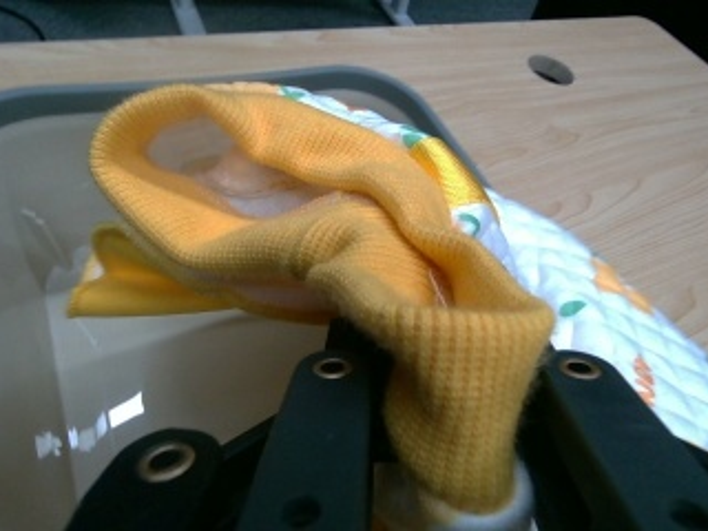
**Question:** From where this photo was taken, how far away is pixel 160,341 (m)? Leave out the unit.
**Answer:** 0.230

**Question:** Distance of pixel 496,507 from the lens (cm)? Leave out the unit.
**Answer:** 7.1

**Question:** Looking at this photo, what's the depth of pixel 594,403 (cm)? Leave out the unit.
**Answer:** 6.5

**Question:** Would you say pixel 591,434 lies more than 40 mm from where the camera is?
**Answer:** yes

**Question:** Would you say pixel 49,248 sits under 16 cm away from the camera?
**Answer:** no

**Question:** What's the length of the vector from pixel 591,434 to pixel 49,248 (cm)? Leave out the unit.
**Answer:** 23.9

